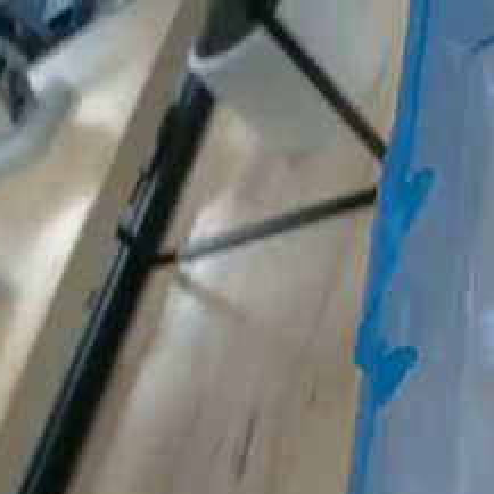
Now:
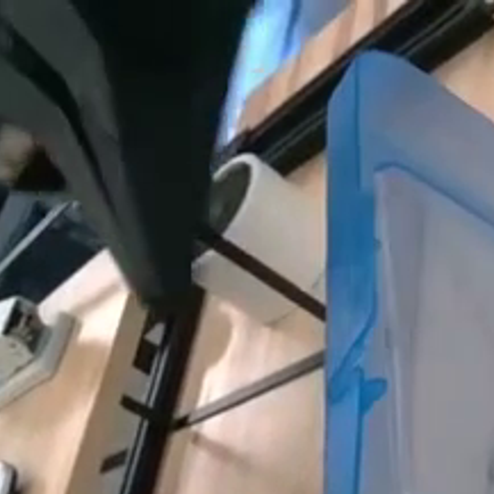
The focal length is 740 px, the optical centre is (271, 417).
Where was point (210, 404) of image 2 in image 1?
[206, 239]
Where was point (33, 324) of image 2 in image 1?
[17, 84]
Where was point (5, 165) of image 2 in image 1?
out of view
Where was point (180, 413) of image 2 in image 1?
[167, 246]
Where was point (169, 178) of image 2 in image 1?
moved
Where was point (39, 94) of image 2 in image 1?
out of view
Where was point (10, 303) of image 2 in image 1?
out of view
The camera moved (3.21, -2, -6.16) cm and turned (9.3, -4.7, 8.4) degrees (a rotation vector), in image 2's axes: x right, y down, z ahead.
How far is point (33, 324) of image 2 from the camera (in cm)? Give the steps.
Match in image 1: (17, 84)
Lens distortion: small
With the camera's turn undone = (17, 84) rotated by (-9.3, 4.7, -8.4) degrees = (61, 258)
Parallax in y = 258 - 324 = -66 px
Pixels from centre = 258 - 417 = -159 px
Depth = (focal length * move down - pixels from centre * move ahead) / parallax = (740 * (-2) - (-159) * (-6.16)) / (-66) = (-1480 - 979.44) / (-66) = -2459.44 / (-66) = 37.3 cm
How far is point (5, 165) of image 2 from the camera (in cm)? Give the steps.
Match in image 1: out of view, so can't triangulate
Depth by eye ≈ 25.0 cm
